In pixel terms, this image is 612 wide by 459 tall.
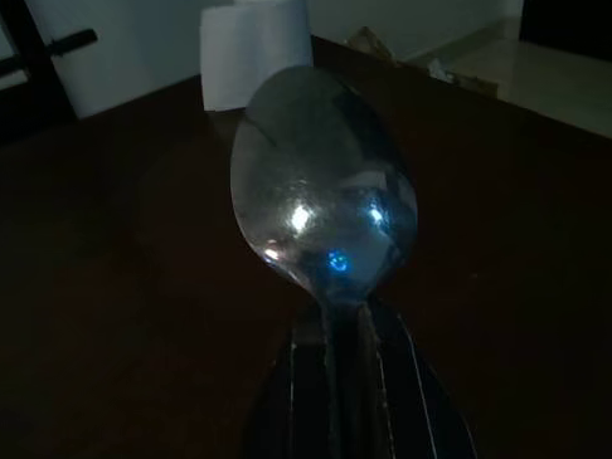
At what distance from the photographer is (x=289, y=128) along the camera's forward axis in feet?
0.413

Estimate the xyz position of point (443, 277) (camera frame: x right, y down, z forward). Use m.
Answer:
(0.077, 0.027, 0.288)

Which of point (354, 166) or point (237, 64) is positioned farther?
point (237, 64)

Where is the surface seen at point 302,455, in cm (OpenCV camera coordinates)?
(0.0, 3.0, 6.7)

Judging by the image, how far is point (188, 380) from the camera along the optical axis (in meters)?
0.252

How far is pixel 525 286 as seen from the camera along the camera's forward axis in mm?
276

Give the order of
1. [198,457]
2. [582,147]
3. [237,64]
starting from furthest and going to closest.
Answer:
1. [237,64]
2. [582,147]
3. [198,457]

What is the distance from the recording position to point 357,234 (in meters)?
0.108

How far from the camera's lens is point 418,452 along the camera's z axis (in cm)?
6.7

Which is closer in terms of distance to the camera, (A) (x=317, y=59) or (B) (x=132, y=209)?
(B) (x=132, y=209)

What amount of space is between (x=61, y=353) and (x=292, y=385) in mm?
242

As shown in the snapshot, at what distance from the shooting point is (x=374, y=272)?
4.24 inches

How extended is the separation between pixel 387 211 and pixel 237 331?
18.1cm

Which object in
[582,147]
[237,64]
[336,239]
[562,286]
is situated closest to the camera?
[336,239]

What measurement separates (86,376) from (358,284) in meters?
0.210

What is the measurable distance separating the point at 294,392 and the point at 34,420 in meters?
0.222

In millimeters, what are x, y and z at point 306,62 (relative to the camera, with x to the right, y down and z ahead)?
(0, -161, 499)

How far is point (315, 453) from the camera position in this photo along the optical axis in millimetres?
67

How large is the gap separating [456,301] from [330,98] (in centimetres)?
17.5

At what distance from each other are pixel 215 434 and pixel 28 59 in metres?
1.079

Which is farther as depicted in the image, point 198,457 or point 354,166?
point 198,457

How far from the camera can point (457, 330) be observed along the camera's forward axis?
10.14 inches

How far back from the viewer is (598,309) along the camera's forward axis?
0.257 m
